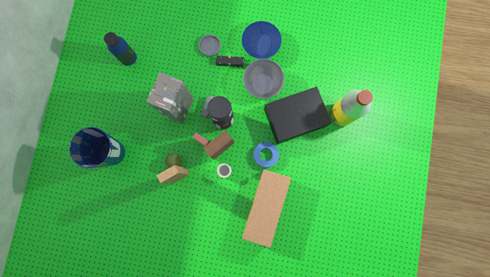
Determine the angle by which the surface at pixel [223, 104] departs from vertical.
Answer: 90°.
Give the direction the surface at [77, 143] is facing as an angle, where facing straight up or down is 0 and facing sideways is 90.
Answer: 84°.
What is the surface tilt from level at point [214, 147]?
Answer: 0°.
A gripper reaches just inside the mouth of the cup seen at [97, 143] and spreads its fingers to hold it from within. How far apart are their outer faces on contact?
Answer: 8.5 centimetres.
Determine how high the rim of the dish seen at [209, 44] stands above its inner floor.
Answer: 0.9 centimetres.
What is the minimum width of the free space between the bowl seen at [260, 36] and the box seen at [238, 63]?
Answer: 1.5 centimetres.
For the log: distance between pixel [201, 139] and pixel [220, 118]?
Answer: 8.4 centimetres.
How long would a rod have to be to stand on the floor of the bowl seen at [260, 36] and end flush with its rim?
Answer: 2.9 centimetres.
